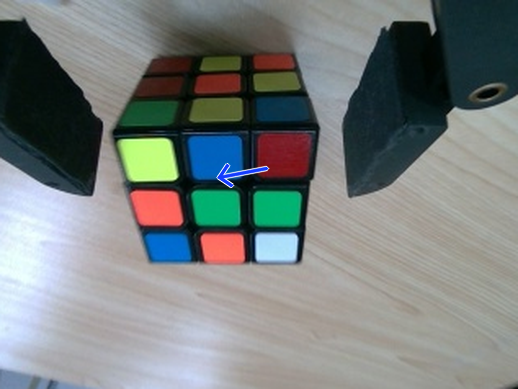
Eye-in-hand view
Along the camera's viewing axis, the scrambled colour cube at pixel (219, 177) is 3.5 inches out.
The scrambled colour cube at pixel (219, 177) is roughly 2.0 inches across.
